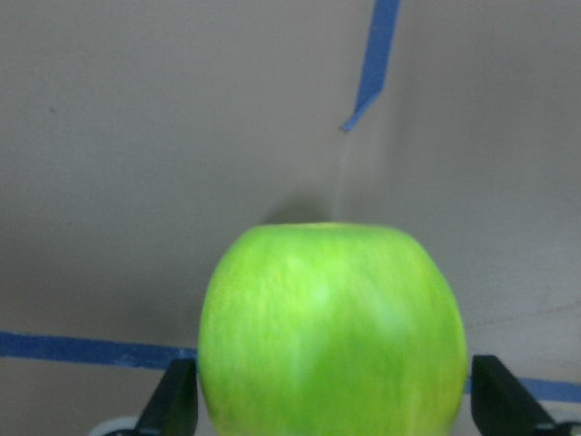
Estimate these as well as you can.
how far away is the apple from the camera in this shot
Use mm.
roughly 131 mm

Up-down offset from the TCP line to the apple, per the wrist camera in mm?
up by 23 mm

Need the left-right offset of the apple wrt the fingertips. Use mm.
left by 2 mm

